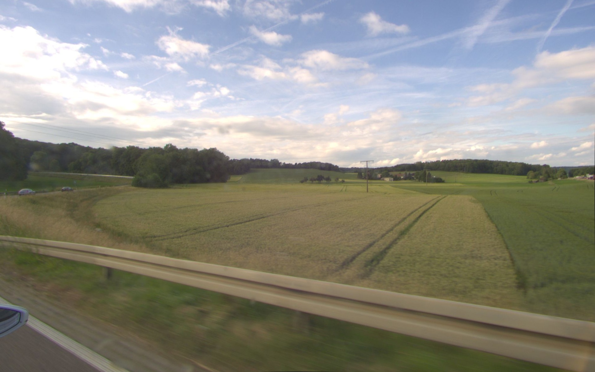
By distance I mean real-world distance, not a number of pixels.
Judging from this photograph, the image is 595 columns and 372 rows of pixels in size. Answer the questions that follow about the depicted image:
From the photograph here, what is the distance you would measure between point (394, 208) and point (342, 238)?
29.6 m

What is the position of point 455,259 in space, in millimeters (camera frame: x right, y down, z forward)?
(12107, 5025, 23386)

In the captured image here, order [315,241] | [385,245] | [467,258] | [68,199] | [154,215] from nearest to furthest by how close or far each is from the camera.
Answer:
[467,258] < [385,245] < [315,241] < [154,215] < [68,199]

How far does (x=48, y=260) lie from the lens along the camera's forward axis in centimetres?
637

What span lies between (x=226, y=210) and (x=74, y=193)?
157ft

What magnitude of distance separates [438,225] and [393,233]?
816cm

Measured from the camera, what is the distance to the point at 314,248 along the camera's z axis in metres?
27.1

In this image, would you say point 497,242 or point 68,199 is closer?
point 497,242

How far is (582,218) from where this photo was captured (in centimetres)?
4200

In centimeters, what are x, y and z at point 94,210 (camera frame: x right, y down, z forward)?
(-3689, 318, 5515)

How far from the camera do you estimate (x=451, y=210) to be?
52.8 metres

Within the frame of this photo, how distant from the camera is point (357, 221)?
139ft

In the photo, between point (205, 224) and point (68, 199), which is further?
point (68, 199)

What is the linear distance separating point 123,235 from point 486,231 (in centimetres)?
4192

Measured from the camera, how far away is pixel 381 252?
26.8 m

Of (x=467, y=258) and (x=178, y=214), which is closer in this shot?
(x=467, y=258)

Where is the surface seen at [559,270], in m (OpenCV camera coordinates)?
(17.05, 4.91, 19.82)

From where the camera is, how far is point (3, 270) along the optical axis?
6.20 metres

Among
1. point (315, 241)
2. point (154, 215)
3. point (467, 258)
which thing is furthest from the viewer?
point (154, 215)

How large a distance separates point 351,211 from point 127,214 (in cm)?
3752

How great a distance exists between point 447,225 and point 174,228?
3393 cm

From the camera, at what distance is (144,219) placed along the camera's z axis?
45.7 meters

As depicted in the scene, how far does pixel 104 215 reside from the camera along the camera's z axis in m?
49.4
